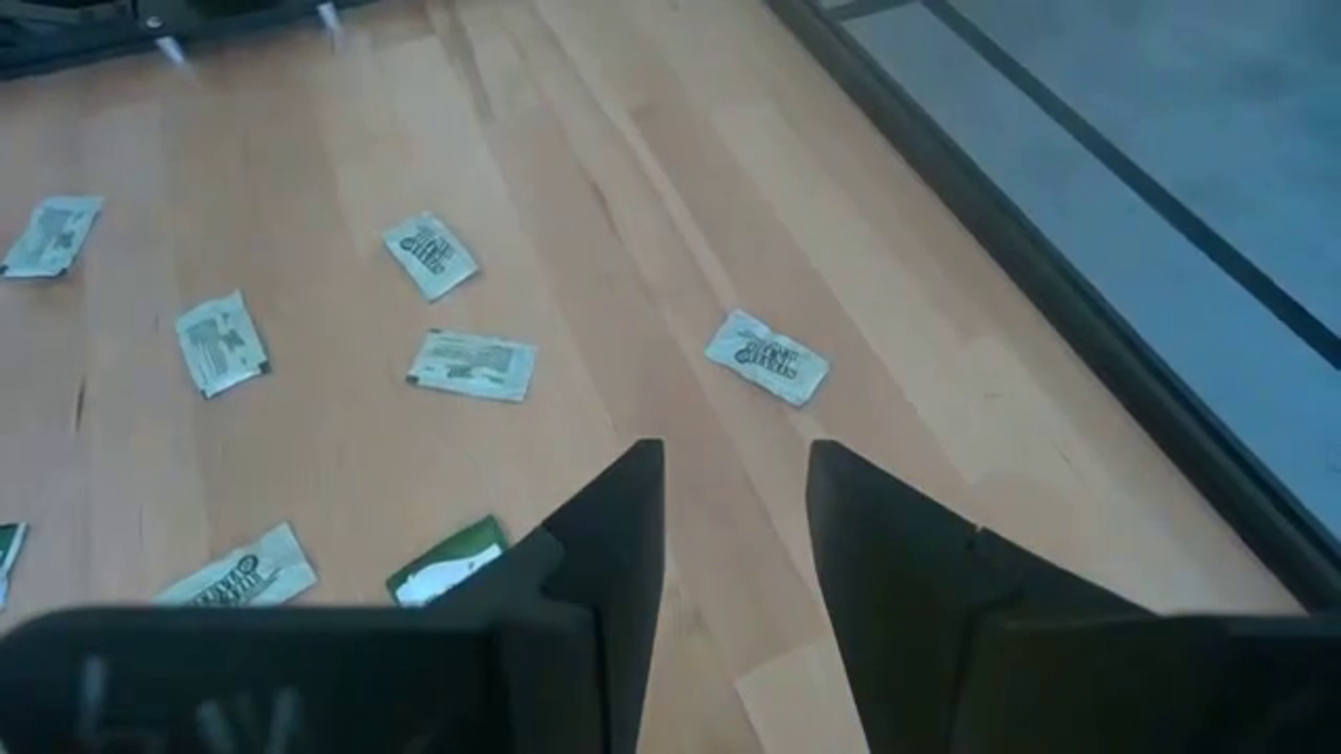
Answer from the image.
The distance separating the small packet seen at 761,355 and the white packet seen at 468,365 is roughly 152 millimetres.
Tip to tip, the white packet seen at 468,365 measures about 62 millimetres.
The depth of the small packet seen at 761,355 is 357 millimetres.
